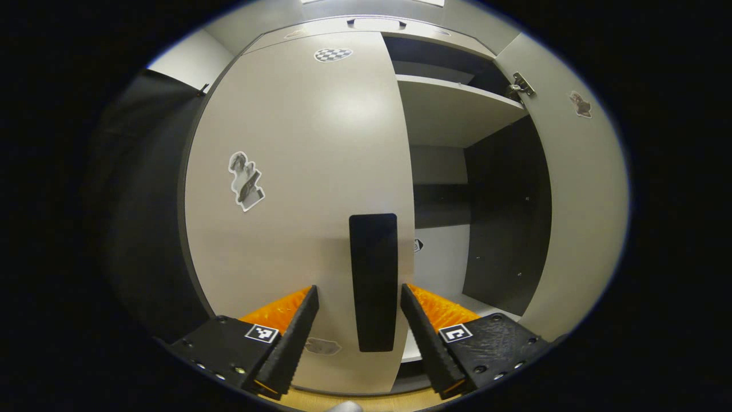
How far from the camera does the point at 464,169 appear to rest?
1.453 ft

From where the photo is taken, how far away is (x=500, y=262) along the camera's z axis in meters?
0.302

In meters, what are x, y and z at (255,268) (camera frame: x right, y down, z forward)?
(-0.097, 0.060, 0.136)

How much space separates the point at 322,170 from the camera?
14.0 cm

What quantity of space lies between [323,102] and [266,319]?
0.196m

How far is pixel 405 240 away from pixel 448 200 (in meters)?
0.368

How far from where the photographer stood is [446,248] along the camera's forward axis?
45.6cm

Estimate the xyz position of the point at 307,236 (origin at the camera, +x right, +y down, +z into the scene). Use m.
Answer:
(-0.045, 0.024, 0.139)

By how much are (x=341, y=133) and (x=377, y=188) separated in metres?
0.061

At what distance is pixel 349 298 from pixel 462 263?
44.4 cm

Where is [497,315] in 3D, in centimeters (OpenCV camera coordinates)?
(6.7, 6.1, 5.8)

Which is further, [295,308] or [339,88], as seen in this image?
[339,88]

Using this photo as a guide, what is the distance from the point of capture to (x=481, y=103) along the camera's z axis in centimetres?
19.1

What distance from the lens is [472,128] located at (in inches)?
11.49

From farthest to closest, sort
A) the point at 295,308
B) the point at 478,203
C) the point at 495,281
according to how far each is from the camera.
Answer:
the point at 478,203, the point at 495,281, the point at 295,308

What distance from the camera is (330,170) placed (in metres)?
0.140

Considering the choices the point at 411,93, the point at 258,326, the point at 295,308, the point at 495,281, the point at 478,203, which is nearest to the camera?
the point at 258,326

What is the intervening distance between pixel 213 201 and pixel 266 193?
6.6 cm

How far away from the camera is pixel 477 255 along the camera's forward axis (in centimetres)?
40.3

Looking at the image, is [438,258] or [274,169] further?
[438,258]

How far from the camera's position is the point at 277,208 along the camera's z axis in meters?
0.138

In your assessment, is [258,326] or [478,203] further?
[478,203]

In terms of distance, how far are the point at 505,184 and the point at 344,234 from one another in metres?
0.342
